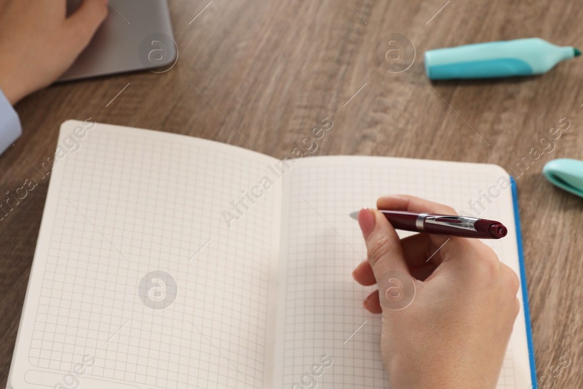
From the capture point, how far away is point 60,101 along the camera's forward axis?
0.89m

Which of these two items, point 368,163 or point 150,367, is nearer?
point 150,367

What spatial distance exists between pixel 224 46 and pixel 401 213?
37 centimetres

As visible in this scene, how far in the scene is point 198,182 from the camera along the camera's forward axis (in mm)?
797

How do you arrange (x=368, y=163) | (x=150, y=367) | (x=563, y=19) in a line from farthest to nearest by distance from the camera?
1. (x=563, y=19)
2. (x=368, y=163)
3. (x=150, y=367)

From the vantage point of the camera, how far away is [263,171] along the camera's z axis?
825 mm

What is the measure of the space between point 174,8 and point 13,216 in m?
0.36

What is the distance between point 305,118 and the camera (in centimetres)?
89

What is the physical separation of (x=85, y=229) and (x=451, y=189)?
41cm

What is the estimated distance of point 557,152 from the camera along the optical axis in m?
0.87

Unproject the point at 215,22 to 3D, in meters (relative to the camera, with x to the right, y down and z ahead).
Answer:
(-0.10, -0.23, 0.97)

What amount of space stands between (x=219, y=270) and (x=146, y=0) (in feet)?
1.29

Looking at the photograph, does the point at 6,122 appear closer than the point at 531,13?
Yes

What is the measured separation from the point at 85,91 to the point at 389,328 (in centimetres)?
48

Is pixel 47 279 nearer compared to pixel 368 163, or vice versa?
pixel 47 279

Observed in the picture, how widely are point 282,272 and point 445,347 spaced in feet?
0.61

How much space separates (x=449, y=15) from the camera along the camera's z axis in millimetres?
977

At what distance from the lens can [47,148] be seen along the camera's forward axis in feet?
2.80

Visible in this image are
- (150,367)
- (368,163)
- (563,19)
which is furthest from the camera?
(563,19)

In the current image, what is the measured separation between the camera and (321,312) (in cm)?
74

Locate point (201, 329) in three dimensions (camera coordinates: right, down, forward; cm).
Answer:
(-9, 13, 71)

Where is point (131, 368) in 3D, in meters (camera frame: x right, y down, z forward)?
(-0.15, 0.16, 0.67)

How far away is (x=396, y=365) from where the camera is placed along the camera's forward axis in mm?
694
